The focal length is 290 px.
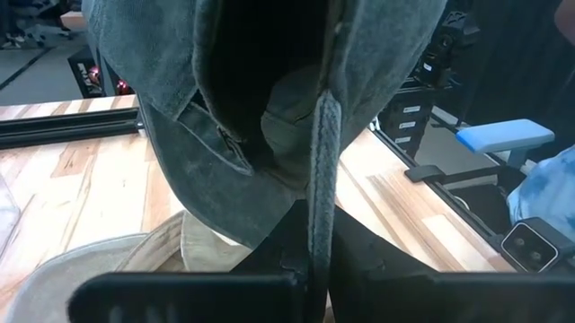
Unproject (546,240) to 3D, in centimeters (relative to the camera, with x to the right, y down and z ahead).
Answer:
(25.5, 7.5, 28.5)

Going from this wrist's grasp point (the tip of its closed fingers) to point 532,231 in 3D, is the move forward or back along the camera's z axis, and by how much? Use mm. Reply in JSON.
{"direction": "forward", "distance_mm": 186}

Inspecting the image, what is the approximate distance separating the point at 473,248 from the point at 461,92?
2.346 meters

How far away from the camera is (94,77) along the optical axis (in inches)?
85.50

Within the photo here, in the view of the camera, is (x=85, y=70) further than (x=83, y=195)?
Yes

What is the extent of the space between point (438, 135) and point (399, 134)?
1784mm

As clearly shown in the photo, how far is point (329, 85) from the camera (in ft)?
0.211

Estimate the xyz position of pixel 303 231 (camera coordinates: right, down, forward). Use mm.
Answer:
(4, 18, 79)

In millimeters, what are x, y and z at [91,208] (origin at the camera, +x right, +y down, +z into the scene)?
(-265, 59, 386)

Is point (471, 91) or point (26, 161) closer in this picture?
point (26, 161)

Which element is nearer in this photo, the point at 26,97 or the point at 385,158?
the point at 385,158

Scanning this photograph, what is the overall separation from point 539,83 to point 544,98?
0.095 m

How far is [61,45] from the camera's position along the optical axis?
3.459 m

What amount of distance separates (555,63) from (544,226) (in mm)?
1999

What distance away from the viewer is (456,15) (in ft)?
1.974

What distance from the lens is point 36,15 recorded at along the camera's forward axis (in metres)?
3.251

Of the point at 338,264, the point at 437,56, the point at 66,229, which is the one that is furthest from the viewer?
the point at 437,56

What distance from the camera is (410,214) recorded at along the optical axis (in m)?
0.384

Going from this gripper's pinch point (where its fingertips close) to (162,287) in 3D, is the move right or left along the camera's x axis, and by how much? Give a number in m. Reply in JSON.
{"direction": "left", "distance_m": 0.026}

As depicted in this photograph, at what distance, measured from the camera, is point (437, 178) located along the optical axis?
44.2cm

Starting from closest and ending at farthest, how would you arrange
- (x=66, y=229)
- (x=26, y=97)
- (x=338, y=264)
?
(x=338, y=264) < (x=66, y=229) < (x=26, y=97)

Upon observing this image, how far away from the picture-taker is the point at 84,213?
1.237ft

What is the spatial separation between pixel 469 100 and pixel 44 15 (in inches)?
175.23

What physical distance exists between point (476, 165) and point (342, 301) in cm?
222.5

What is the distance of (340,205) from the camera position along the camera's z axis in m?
0.397

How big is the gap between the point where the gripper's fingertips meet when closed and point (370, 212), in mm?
299

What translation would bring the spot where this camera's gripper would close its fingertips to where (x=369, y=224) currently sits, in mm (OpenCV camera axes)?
(92, 58, 261)
